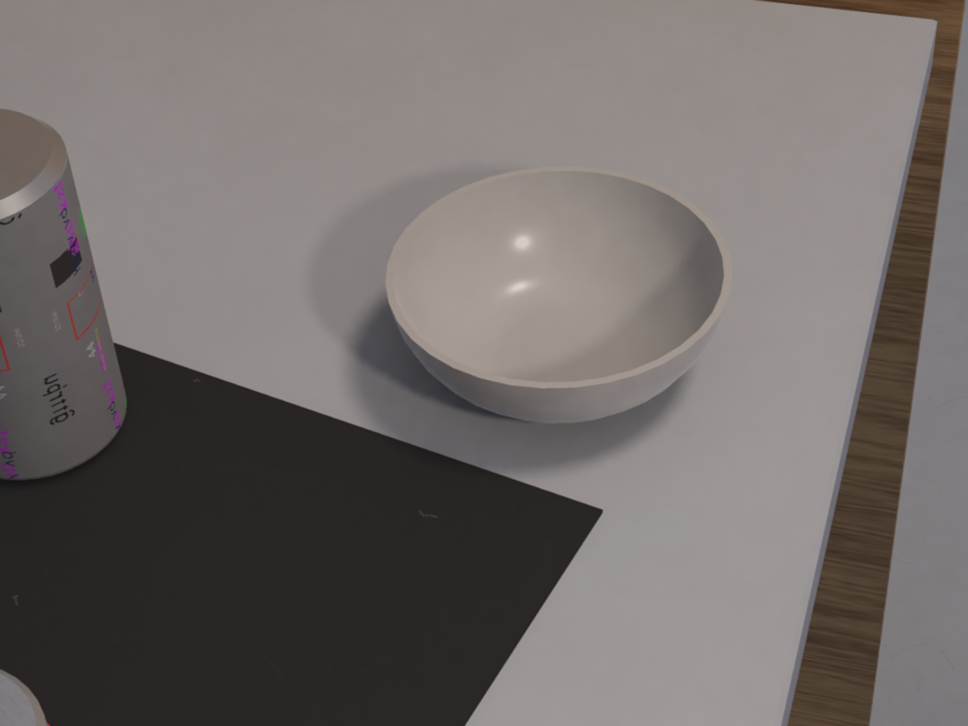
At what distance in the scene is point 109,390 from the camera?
0.700 metres

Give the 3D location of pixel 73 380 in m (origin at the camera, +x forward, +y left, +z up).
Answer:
(0.678, 0.143, -0.006)

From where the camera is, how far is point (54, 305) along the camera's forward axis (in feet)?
2.149

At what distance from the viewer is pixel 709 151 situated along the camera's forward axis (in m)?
0.830

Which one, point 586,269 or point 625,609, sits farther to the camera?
point 586,269

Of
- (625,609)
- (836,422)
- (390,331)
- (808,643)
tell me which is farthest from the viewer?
(808,643)

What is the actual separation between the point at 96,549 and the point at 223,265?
15.7cm

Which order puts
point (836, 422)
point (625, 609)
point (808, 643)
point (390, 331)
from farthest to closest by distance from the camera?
point (808, 643), point (390, 331), point (836, 422), point (625, 609)

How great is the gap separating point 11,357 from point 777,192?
325mm

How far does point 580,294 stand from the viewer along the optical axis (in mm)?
757

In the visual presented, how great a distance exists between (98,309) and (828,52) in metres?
0.372

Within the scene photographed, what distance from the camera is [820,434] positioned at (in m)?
0.700

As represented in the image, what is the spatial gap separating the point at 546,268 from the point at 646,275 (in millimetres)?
40

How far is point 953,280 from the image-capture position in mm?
1964

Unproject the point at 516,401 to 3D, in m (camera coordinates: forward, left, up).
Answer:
(0.669, -0.011, -0.013)

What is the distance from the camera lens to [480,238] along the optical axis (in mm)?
754

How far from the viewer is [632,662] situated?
2.060 ft

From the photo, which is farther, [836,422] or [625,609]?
[836,422]

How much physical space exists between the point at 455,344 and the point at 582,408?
79 millimetres

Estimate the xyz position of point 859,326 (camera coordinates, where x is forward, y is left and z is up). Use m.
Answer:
(0.742, -0.143, 0.014)

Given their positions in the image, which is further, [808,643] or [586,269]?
[808,643]

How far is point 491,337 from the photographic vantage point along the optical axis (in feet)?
2.434

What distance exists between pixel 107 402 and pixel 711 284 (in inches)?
8.82
